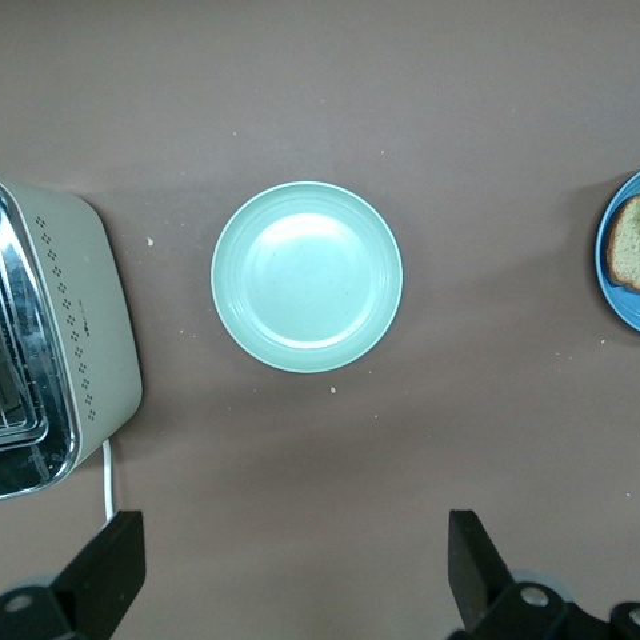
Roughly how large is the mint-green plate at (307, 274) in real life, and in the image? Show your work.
Physical size ~ 20.0 cm
Edge pixels: (239, 344), (374, 209)
Size in pixels = sqrt((374 - 239)**2 + (344 - 209)**2) = 191 px
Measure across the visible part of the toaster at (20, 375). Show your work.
Physical size ~ 23.8 cm
Edge pixels: (20, 183), (20, 494)
Size in pixels = 494 - 183 = 311 px
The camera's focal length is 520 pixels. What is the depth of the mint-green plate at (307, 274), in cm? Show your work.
Depth = focal length * physical size / size in pixels = 520 * 20.0 / 191 = 54.5 cm
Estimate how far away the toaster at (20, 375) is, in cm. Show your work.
Depth = focal length * physical size / size in pixels = 520 * 23.8 / 311 = 39.8 cm
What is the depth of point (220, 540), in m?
0.597
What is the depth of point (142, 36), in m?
0.521
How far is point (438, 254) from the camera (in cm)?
56.5
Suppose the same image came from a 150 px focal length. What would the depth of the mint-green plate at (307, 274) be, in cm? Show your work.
Depth = focal length * physical size / size in pixels = 150 * 20.0 / 191 = 15.7 cm
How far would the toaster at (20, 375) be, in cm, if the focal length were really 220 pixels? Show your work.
Depth = focal length * physical size / size in pixels = 220 * 23.8 / 311 = 16.8 cm
